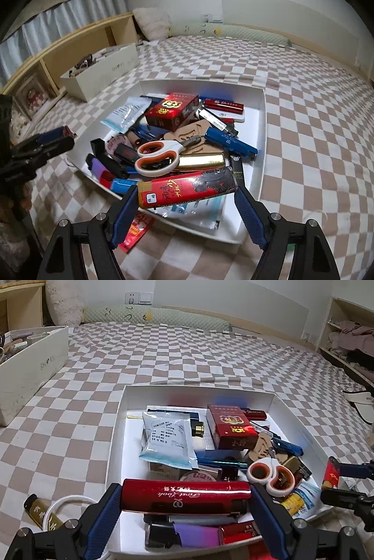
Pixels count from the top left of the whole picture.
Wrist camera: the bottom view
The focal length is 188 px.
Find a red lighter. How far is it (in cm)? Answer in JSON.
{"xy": [186, 497], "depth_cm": 10.0}
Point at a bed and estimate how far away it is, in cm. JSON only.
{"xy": [155, 355], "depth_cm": 54.1}
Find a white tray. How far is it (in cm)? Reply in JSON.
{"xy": [273, 401], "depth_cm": 37.6}
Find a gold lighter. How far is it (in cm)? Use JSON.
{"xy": [41, 515], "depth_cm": 14.5}
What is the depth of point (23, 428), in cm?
24.0
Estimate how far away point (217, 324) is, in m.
0.962
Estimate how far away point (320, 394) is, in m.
0.567
